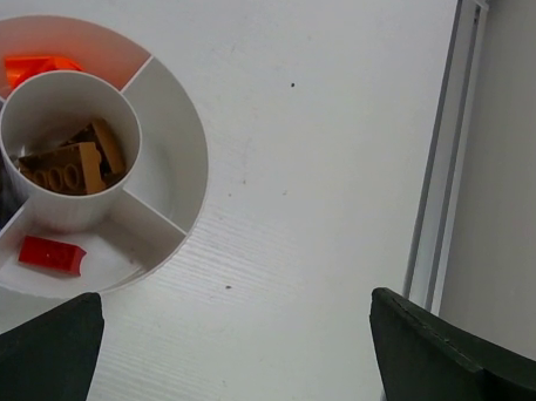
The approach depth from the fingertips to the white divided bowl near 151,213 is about 0.089 metres.
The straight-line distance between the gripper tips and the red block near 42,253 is 0.170 metres.
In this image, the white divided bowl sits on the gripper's left.
